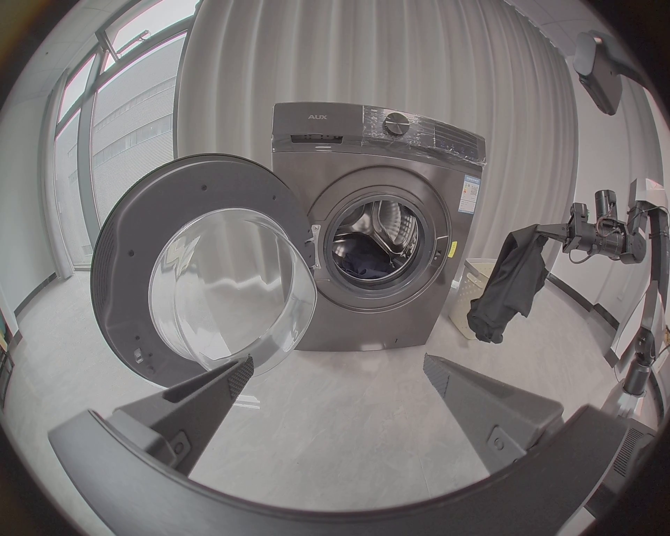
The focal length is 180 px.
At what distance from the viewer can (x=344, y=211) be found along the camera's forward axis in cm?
45.7

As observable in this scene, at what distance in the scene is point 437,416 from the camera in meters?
0.461

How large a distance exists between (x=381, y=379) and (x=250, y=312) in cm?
56.6

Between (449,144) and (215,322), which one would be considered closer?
(215,322)

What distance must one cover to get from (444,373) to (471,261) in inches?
39.14

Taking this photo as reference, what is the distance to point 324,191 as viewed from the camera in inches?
17.08

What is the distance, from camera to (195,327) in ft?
0.784

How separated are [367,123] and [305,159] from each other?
0.171m

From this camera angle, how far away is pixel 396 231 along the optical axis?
802 mm

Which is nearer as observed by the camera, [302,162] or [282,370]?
[302,162]

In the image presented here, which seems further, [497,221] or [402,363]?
[497,221]

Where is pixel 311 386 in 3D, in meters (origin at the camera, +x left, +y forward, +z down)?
(0.086, 0.582, 0.434)

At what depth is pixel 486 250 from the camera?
116.1 centimetres

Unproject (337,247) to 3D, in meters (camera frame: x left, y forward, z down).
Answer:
(-0.012, 0.810, -0.089)

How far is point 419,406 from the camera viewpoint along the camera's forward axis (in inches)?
19.90

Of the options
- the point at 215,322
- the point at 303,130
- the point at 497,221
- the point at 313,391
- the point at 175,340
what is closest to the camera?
the point at 175,340

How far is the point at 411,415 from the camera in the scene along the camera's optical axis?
1.578ft

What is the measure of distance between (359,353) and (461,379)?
29.14 inches

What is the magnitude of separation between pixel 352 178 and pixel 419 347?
0.762 m

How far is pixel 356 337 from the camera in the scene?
0.677 m

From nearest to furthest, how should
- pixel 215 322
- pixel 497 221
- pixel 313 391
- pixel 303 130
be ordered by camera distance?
pixel 215 322 < pixel 303 130 < pixel 313 391 < pixel 497 221

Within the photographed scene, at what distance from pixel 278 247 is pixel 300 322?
157 mm

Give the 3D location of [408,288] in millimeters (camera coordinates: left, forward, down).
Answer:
(-250, 586, 71)
